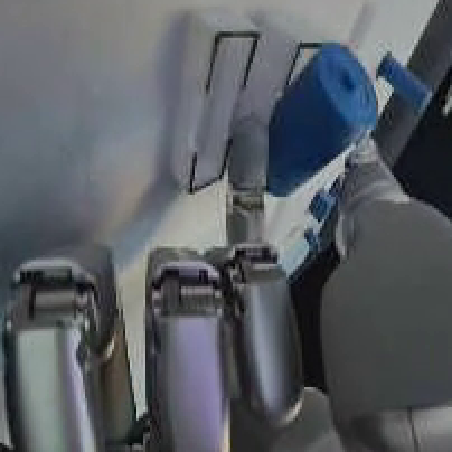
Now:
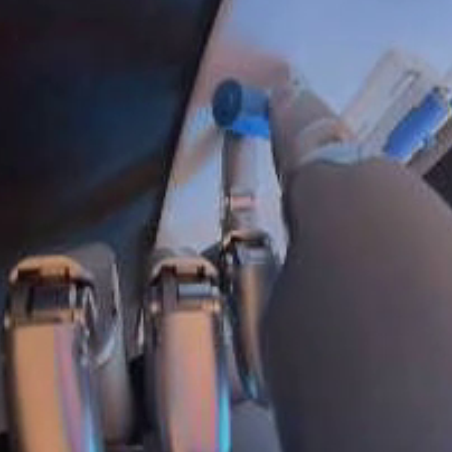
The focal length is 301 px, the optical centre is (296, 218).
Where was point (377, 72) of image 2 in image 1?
[178, 67]
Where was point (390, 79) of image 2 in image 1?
[198, 68]
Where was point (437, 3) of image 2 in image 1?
out of view
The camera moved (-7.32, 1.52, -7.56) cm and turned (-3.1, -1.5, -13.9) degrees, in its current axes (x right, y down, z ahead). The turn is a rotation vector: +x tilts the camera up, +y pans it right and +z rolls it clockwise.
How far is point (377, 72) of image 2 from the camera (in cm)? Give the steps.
Same point in image 1: (178, 67)
Lens distortion: too large to triangulate
Estimated depth ~ 16.6 cm
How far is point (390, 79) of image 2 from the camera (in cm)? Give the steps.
Same point in image 1: (198, 68)
Lens distortion: too large to triangulate
Estimated depth ~ 16.3 cm
